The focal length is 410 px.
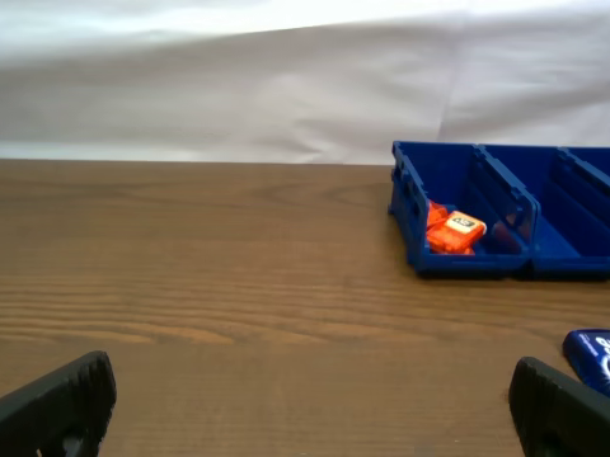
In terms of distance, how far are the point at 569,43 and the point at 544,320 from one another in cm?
39.6

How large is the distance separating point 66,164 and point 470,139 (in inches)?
23.48

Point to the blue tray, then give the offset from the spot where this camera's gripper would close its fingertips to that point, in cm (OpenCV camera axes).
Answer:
(594, 264), offset (26.6, -0.3, 28.0)

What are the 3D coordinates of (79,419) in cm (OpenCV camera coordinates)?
(-4.9, 4.1, 8.8)

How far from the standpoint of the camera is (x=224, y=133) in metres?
0.597

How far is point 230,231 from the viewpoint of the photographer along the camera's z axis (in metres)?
0.459

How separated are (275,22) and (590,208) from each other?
0.420 meters

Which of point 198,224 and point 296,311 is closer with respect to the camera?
point 296,311

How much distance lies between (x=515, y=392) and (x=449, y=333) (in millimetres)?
261

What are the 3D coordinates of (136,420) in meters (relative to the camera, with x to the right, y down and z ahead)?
(-0.109, 0.124, 0.264)

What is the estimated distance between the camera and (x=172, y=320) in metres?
0.340

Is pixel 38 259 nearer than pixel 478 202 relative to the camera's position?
Yes

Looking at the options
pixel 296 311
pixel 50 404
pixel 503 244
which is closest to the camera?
pixel 50 404

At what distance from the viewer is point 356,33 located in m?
0.524

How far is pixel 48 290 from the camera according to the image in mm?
369

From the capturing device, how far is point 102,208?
1.625 ft

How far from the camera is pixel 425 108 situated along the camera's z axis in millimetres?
580

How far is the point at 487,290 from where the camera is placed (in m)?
0.385
